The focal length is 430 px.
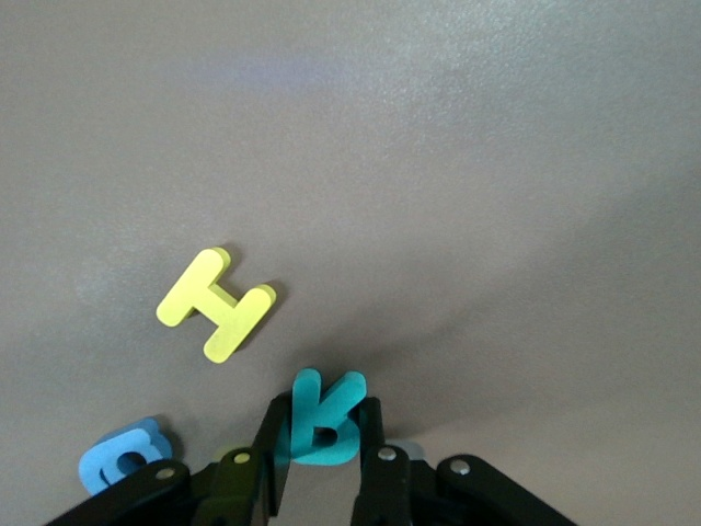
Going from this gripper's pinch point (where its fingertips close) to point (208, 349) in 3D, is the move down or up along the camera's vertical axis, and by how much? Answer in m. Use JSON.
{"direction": "up", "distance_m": 0.030}

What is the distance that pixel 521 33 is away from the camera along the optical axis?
0.437 ft

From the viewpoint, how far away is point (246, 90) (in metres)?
0.139

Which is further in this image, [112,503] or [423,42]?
[423,42]

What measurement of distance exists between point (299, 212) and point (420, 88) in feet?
0.187

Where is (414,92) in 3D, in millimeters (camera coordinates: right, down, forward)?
(20, -56, 138)

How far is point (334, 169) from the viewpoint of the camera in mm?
143

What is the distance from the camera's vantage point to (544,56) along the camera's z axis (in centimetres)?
13.4

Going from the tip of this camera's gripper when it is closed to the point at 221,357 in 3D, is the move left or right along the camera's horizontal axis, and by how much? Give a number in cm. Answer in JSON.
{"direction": "left", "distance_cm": 3.5}

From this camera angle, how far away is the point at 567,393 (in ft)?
0.507

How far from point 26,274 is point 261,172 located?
0.312 ft

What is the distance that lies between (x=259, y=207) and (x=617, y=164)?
121 mm

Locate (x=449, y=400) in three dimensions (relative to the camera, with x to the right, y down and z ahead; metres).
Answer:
(0.036, 0.050, 0.157)

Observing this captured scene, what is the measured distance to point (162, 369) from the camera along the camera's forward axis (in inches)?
6.23

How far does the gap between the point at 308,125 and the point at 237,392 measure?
0.329 ft

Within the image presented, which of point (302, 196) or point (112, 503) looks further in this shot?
point (302, 196)

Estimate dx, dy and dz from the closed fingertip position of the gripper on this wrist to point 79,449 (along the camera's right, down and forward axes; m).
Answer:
(-0.097, 0.013, 0.002)

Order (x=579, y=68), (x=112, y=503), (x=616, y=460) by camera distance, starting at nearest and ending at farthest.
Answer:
(x=112, y=503) < (x=579, y=68) < (x=616, y=460)

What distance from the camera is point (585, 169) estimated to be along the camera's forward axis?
140 mm

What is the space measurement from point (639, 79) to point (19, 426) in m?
0.256

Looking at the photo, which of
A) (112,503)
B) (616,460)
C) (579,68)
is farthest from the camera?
(616,460)

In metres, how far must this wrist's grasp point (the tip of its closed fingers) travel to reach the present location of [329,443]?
0.015

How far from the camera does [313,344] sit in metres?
0.154

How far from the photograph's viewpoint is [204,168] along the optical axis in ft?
0.474

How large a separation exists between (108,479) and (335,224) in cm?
12.8

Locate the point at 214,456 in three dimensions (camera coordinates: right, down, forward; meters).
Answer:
(-0.054, 0.075, 0.164)

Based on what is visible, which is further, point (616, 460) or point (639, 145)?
point (616, 460)
